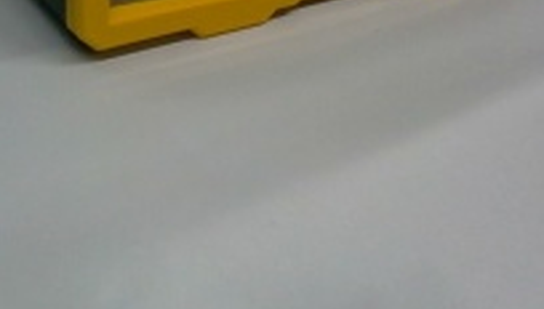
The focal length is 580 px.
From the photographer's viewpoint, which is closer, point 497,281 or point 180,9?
point 497,281

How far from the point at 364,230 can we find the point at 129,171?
102 mm

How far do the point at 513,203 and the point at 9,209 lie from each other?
222mm

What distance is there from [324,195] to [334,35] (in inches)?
5.84

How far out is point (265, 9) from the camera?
359 mm

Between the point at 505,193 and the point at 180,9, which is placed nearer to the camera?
the point at 505,193

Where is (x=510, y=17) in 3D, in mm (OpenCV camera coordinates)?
(177, -103, 443)

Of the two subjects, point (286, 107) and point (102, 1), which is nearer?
point (102, 1)

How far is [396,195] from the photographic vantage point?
10.58 inches

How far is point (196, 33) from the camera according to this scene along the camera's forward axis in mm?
339

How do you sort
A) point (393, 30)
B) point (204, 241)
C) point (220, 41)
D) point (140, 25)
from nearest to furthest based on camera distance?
point (204, 241), point (140, 25), point (220, 41), point (393, 30)

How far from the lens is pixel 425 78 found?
0.352m

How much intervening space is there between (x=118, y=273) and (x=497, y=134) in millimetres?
215

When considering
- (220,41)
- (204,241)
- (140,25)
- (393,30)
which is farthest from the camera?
(393,30)

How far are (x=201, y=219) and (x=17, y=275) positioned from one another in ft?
0.237

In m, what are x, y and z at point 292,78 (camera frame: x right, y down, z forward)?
(0.011, -0.043, 0.326)

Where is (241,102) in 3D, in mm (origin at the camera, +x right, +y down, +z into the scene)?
(-16, -27, 299)

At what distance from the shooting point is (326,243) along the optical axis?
0.239 m

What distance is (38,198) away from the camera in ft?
0.739

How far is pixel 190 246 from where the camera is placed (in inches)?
8.80

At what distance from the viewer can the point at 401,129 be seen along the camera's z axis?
30.8 centimetres

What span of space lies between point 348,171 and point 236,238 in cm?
7.0

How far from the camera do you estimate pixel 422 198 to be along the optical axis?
0.890 ft
